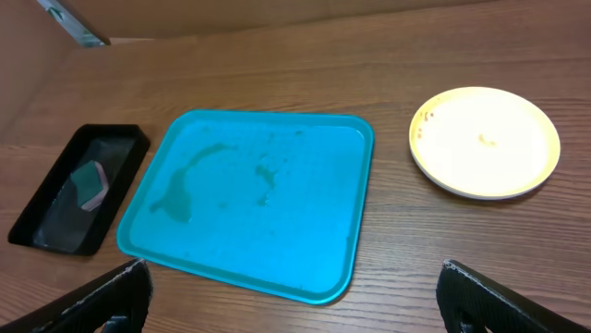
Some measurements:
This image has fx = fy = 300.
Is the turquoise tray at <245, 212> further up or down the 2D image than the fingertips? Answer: up
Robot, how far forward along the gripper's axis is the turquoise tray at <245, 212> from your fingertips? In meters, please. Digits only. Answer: 0.339
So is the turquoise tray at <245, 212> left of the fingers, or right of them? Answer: left
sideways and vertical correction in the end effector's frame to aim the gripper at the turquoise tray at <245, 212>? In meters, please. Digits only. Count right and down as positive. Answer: [-0.080, 0.200]
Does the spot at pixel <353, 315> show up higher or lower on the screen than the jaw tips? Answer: lower
